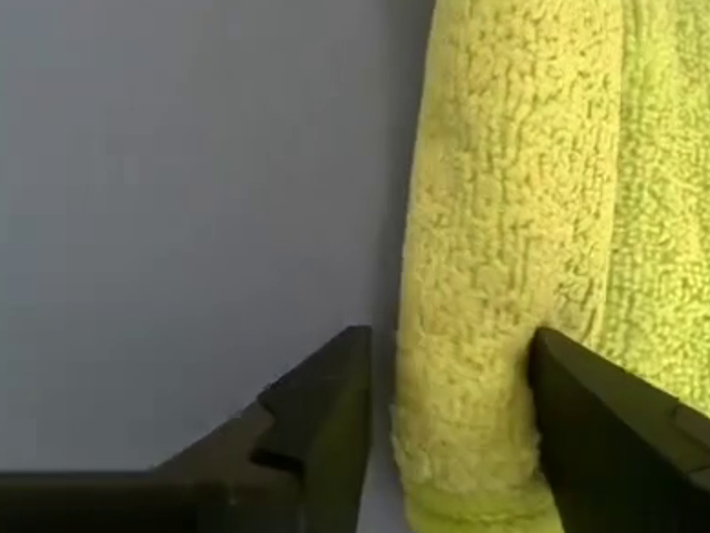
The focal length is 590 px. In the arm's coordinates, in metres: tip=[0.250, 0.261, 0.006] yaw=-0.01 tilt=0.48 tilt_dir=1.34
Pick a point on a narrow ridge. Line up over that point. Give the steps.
Narrow ridge: at (506, 196)
Going straight down, the gripper lands at: (444, 352)
Error right in the picture ~ 0.008 m
Error up in the picture ~ 0.027 m
Picture right, in the arm's axes = (cos(yaw), sin(yaw)) = (cos(-0.01), sin(-0.01)) = (1.000, -0.010)
Picture up, in the arm's axes = (-sin(yaw), cos(yaw)) = (0.010, 1.000)
Move = error right * picture right + error up * picture up = 0.008 * (1.000, -0.010) + 0.027 * (0.010, 1.000) = (0.008, 0.027) m
Target = tip + move = (0.250, 0.261) + (0.008, 0.027) = (0.258, 0.288) m
Distance to move = sqrt(0.008**2 + 0.027**2) = 0.028 m
Lined up already (within 0.02 m)? 0.028 >= 0.02, so no
